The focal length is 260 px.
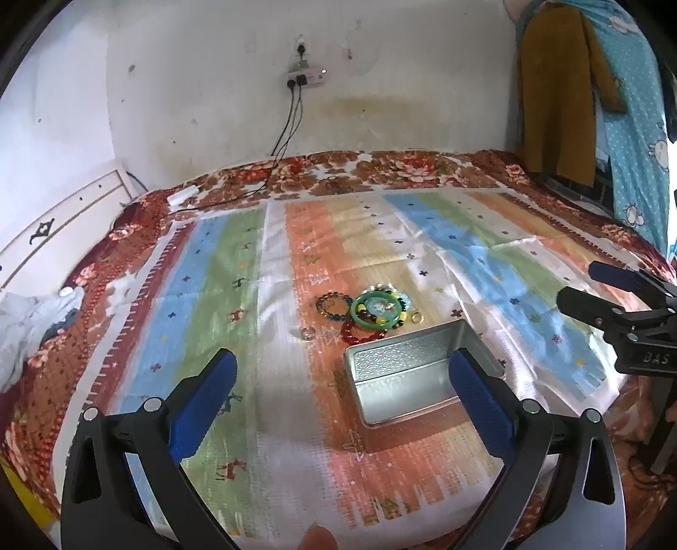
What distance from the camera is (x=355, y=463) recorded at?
0.205 metres

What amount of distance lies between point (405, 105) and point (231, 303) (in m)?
1.119

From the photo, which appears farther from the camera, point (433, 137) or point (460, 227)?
point (433, 137)

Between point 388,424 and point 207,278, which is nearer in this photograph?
point 388,424

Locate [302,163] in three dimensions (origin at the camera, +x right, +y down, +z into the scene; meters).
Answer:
(-0.171, -0.494, 1.021)

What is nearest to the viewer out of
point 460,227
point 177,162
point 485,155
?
point 460,227

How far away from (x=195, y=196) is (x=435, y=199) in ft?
2.970

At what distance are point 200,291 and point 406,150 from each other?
3.505ft

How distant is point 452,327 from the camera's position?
269mm

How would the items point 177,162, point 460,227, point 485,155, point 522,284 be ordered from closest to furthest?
point 522,284 < point 460,227 < point 177,162 < point 485,155

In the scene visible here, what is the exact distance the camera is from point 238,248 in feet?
1.868

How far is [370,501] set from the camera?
17.0 cm

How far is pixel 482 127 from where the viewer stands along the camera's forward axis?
41.75 inches

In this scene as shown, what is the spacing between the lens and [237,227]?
0.666m

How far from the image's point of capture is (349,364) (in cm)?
23.8

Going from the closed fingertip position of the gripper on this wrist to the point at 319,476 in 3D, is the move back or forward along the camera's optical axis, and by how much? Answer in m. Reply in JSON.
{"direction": "forward", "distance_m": 0.062}

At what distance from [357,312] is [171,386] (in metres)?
0.289

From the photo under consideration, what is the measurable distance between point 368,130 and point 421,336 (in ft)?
3.474

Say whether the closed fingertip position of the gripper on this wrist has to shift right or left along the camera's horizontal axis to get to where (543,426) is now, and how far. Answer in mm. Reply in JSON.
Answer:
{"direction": "right", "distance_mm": 59}

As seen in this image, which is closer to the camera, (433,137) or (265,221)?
(265,221)

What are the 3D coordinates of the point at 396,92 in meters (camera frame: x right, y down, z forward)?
(0.240, -0.841, 0.936)

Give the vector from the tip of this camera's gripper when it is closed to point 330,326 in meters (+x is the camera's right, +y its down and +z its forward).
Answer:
(-0.017, 0.033, 0.238)

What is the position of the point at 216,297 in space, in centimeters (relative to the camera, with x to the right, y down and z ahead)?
(-22.5, 3.2, 42.5)

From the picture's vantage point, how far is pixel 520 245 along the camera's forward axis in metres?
0.542

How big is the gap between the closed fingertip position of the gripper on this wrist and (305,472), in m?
0.167

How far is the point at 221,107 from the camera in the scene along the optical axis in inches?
33.33

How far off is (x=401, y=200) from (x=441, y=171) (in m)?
0.377
